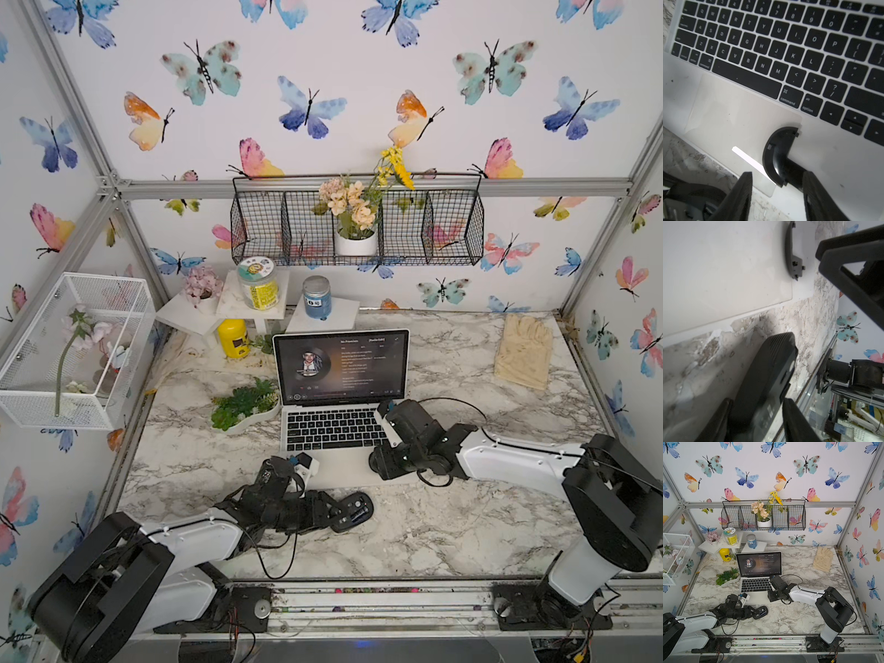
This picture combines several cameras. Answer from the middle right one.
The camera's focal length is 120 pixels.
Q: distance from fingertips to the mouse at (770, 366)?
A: Approximately 3.1 cm
